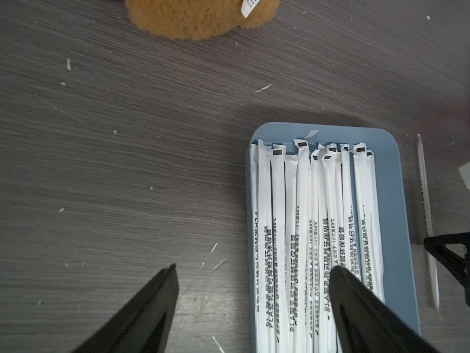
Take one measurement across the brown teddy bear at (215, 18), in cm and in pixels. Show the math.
Actual size ≈ 14.3 cm
Edge pixels: (129, 18), (272, 18)
Size in pixels = 272 - 129 = 143 px
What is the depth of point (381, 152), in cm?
25.3
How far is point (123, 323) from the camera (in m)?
0.07
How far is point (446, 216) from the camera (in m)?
0.31
